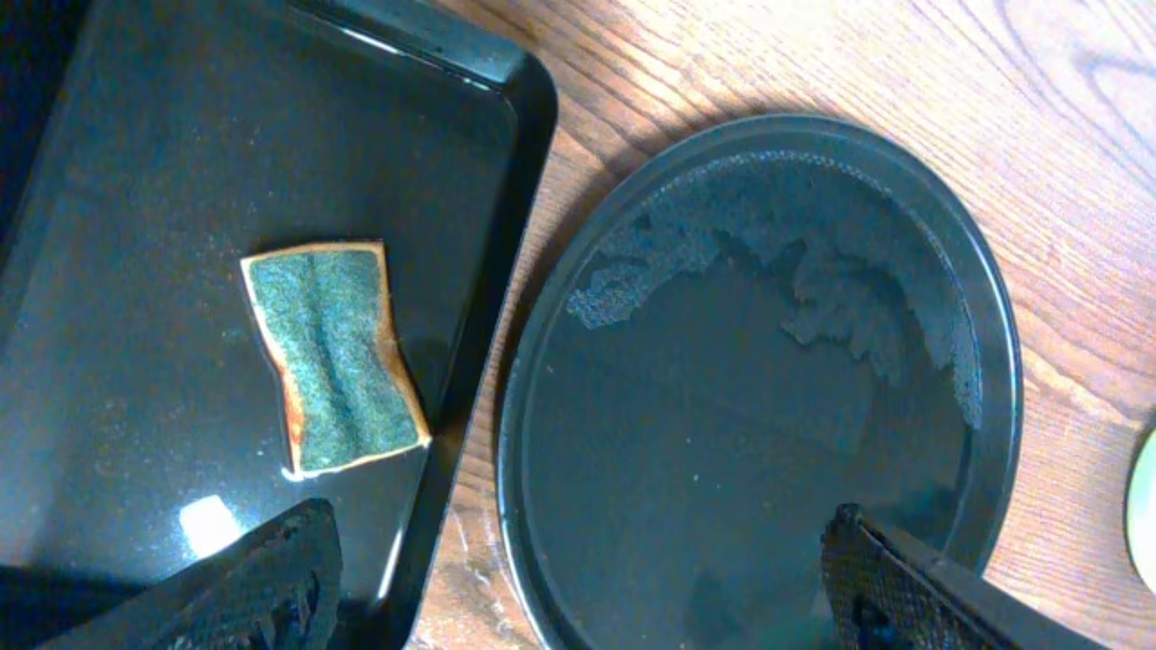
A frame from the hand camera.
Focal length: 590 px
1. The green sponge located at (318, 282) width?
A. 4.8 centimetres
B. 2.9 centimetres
A.
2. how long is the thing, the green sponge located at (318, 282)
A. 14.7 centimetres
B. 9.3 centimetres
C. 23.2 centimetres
B.
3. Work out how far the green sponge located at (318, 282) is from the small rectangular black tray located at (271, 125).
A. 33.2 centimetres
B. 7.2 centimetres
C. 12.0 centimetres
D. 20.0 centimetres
B.
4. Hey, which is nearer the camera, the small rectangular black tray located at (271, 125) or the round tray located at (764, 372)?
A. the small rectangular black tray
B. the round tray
A.
